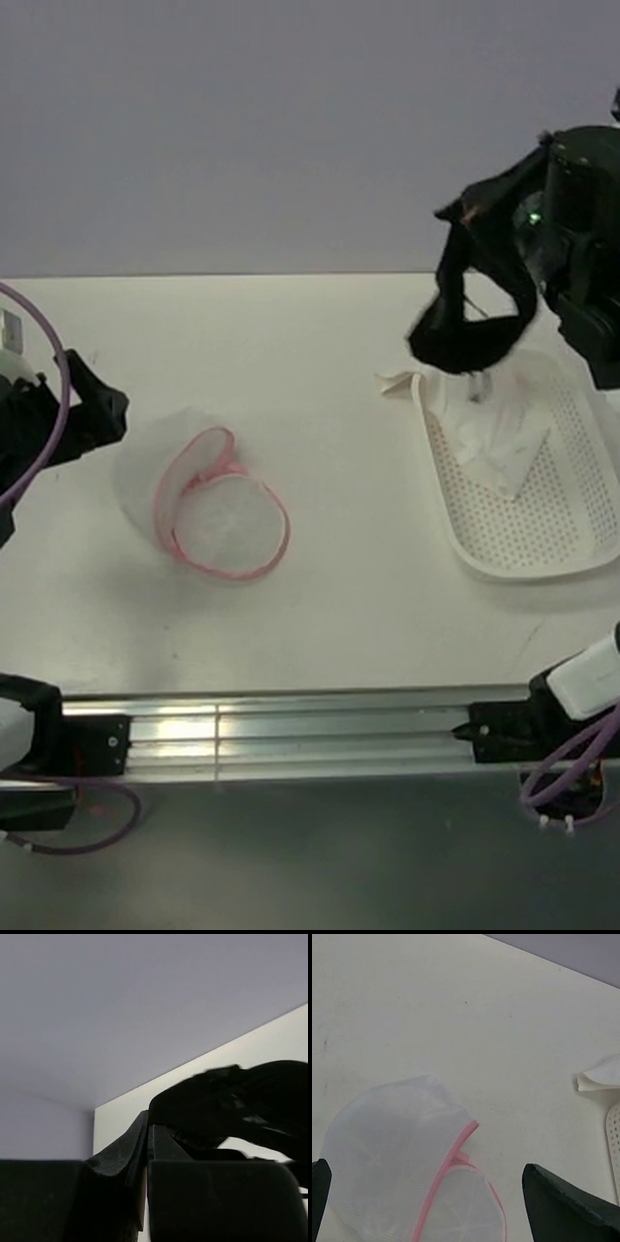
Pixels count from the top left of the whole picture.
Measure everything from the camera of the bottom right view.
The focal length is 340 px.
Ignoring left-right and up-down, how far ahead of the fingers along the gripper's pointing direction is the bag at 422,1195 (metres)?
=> 0.121
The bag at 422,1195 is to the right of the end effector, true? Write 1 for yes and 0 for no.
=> 0
